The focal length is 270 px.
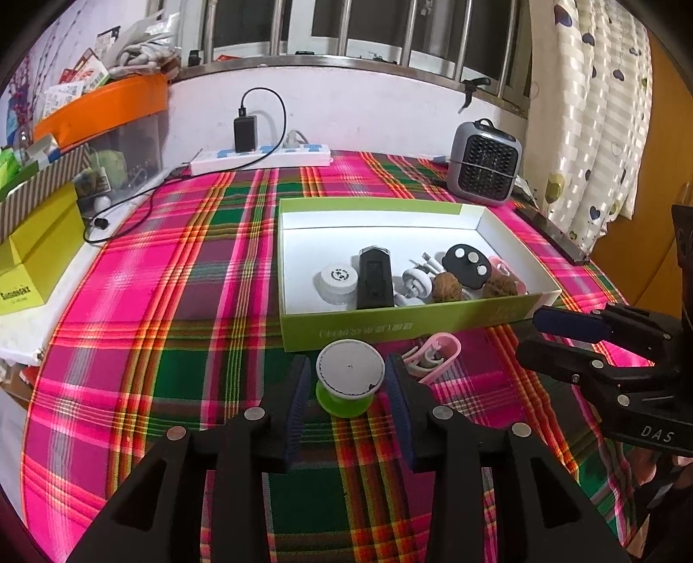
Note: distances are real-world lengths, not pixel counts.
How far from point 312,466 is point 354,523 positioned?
0.126 ft

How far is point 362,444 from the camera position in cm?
12.7

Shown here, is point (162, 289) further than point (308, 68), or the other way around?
point (308, 68)

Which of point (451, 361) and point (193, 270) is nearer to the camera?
point (451, 361)

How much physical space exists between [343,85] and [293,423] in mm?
592

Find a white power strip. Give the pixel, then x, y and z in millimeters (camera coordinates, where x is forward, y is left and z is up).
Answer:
(294, 159), at (415, 90, 235)

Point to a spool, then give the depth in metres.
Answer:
[350,381], 0.121 metres

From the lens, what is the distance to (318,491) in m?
0.106

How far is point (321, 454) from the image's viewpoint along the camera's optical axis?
12.1 centimetres

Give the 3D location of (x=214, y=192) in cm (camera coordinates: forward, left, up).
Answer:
(33.2, 19.1, 14.8)

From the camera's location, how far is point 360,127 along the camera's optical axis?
0.503 metres

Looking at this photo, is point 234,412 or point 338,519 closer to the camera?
point 338,519

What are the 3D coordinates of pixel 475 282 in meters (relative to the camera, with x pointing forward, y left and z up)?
(0.214, -0.113, 0.010)

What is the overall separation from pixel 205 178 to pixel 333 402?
0.428 meters

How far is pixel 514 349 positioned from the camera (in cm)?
18.2

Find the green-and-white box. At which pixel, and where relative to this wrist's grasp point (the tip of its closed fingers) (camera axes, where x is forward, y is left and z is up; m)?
(412,331), offset (0.042, -0.044, 0.010)

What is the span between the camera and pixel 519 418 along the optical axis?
13.9 centimetres

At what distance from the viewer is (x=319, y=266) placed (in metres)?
0.226

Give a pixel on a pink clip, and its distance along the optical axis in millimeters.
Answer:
(433, 354), 159 millimeters

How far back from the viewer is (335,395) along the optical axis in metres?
0.117

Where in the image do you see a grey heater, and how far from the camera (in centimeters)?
[483, 162], 34.3 centimeters

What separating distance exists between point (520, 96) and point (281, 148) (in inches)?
28.16
